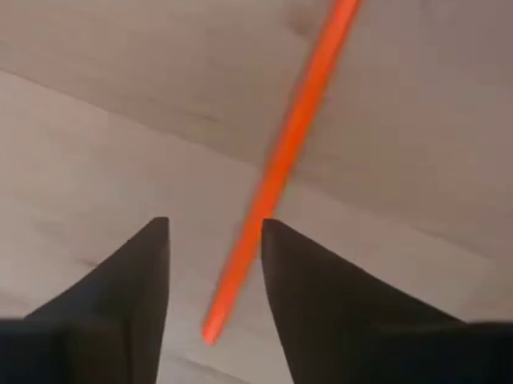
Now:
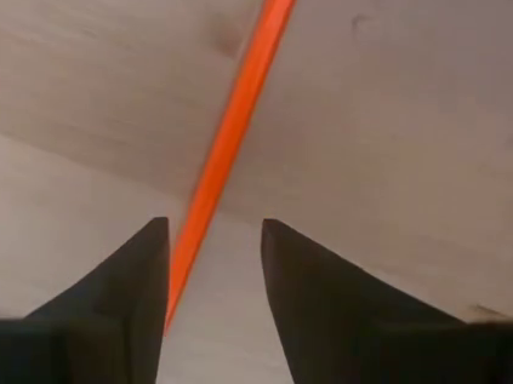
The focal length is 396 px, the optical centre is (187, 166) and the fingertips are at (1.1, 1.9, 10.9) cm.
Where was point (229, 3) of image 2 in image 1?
out of view
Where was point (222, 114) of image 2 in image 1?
[296, 92]
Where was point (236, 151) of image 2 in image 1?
[309, 125]
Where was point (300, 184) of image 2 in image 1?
[369, 157]
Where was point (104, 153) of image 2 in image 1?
[190, 126]
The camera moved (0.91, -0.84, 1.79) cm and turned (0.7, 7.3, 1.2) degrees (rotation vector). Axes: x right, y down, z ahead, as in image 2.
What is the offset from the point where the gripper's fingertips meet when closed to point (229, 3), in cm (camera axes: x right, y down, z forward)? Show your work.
In image 1: out of view, so can't triangulate
Depth ≈ 11.7 cm
Right of the camera = (x - centre x) × depth / focal length = (229 - 187) × 11.7 / 396 = 1.2 cm
Down from the camera = (y - centre y) × depth / focal length = (3 - 166) × 11.7 / 396 = -4.8 cm
From the fingertips = (right, down, depth) - fingertips = (1.2, -4.8, 11.7) - (1.1, 1.9, 10.9) = (0.1, -6.7, 0.8) cm
Between the fingers? no
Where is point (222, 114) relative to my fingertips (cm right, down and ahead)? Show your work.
In image 1: (296, 92)
Lens distortion: small
Without the rotation = (296, 92) rotated by (-0.7, -7.3, -1.2) degrees = (242, 97)
Shift in x = 242 - 222 = 20 px
Pixels from centre = 242 - 187 = 55 px
Depth = (focal length × move right - pixels from centre × move ahead) / shift = (396 × 0.91 - 55 × 1.79) / 20 = (360.36 - 98.45) / 20 = 261.91 / 20 = 13.1 cm
Right of the camera = (x - centre x) × depth / focal length = (222 - 187) × 13.1 / 396 = 1.2 cm
Down from the camera = (y - centre y) × depth / focal length = (114 - 166) × 13.1 / 396 = -1.7 cm
From the fingertips = (right, down, depth) - fingertips = (1.2, -1.7, 13.1) - (1.1, 1.9, 10.9) = (0.1, -3.6, 2.2) cm
Between the fingers? no
